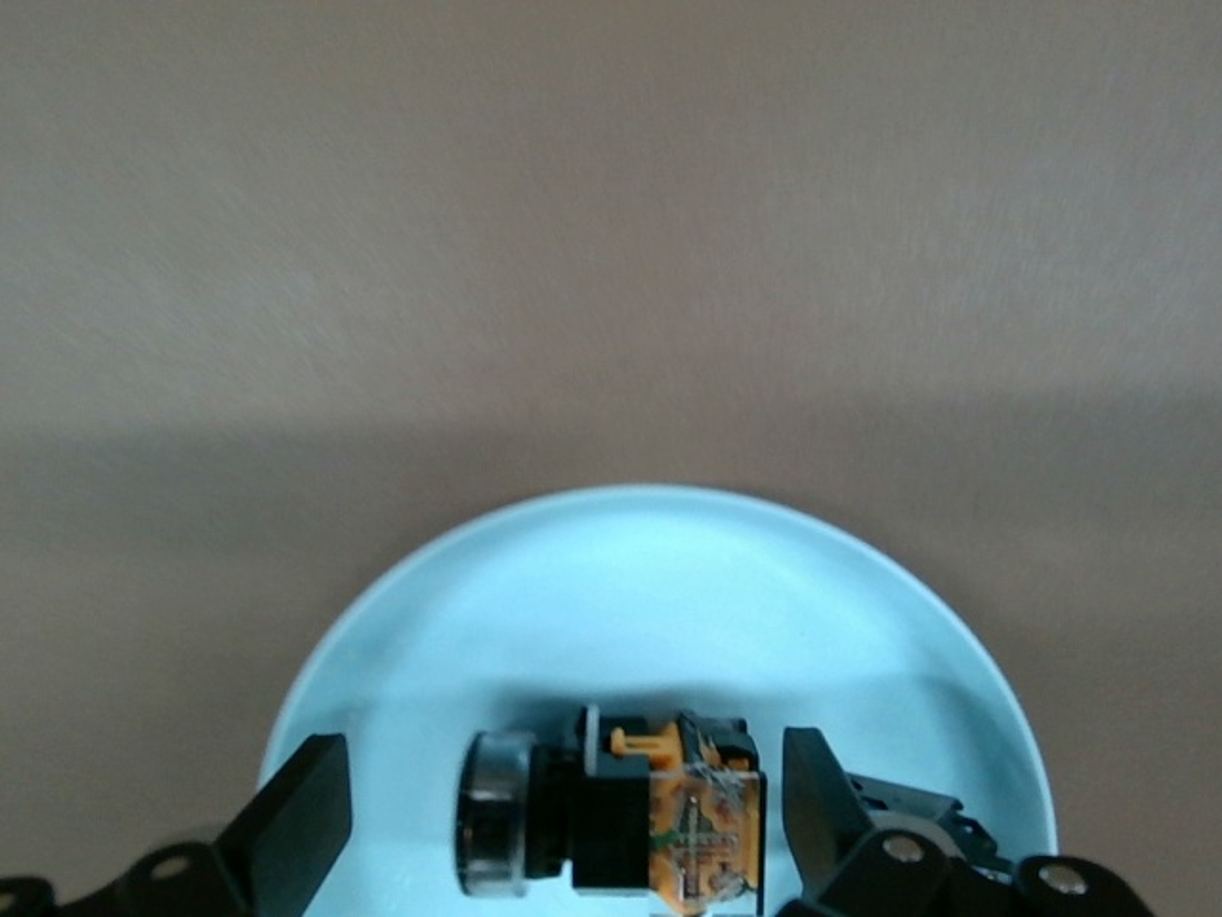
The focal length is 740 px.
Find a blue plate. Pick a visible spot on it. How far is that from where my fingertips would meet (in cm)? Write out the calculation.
Where the fingertips would meet: pixel (570, 746), depth ≈ 16.4 cm
Blue plate: pixel (655, 600), depth ≈ 17.8 cm
Forward = object depth - fingertip depth = 17.8 - 16.4 = 1.4 cm
Right of the fingertips ≈ 2.0 cm
Down from the fingertips ≈ -3.0 cm
Total distance = sqrt(forward^2 + right^2 + down^2) = sqrt(1.4^2 + 2.0^2 + (-3.0)^2) = 3.9 cm
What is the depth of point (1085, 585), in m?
0.176
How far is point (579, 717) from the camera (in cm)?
17.7
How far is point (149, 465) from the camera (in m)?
0.183
